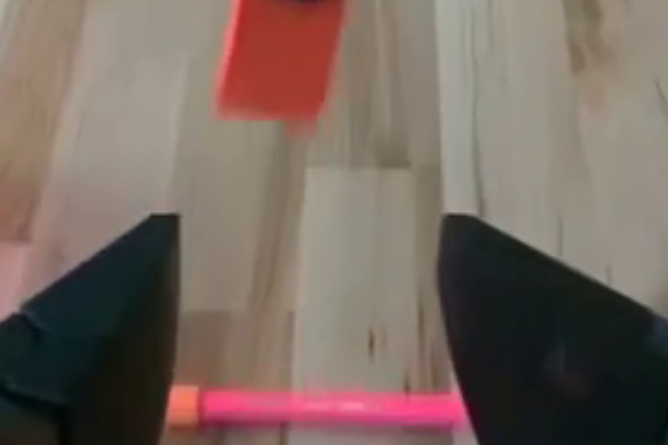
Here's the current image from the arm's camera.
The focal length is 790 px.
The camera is 228 millimetres above the tabletop.
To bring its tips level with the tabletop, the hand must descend 124 millimetres.
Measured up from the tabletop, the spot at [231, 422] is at 0 millimetres.
